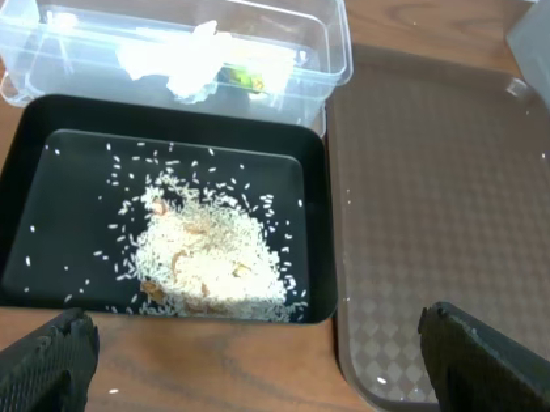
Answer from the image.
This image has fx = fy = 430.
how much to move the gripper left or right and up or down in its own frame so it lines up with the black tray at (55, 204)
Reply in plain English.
It's 0.172 meters to the left and 0.110 meters down in the gripper's frame.
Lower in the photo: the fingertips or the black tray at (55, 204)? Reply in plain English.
In the photo, the fingertips appear lower than the black tray at (55, 204).
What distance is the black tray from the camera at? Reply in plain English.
It's about 0.367 meters away.
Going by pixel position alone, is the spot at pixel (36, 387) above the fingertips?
No.
